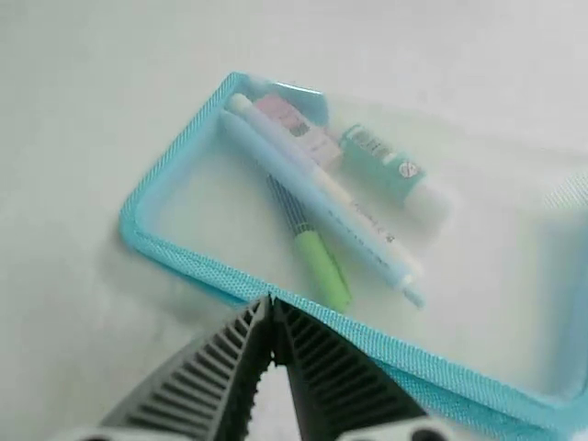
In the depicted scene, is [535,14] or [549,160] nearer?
[549,160]

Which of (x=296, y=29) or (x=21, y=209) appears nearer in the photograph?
(x=21, y=209)

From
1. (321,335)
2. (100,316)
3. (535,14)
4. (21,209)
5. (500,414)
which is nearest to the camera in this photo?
(321,335)

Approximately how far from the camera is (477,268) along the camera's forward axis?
0.650ft

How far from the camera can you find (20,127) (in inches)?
11.30

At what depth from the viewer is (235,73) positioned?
0.972ft

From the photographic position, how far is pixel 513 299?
190 millimetres

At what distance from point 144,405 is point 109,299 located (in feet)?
0.438

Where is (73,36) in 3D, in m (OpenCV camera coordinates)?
(-0.187, -0.156, 0.351)

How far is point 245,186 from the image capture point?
24.6 centimetres

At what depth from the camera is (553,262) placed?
20.0cm

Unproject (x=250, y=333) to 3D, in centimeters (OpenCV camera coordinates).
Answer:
(-1.2, 3.1, 11.4)

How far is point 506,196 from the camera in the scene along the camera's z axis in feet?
0.716

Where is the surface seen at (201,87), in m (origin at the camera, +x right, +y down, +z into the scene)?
(-0.065, -0.093, 0.291)

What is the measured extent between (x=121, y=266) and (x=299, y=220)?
97 millimetres

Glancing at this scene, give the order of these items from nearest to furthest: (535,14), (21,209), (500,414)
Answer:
(500,414)
(21,209)
(535,14)

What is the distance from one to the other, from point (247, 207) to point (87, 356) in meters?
0.108

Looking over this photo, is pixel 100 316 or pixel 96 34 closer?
pixel 100 316

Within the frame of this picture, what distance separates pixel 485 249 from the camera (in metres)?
0.203

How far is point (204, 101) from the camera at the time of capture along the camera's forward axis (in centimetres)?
28.7

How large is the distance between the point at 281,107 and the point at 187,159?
0.069m

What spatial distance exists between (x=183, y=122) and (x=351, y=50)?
0.130m

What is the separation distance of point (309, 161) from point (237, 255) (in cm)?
6.9
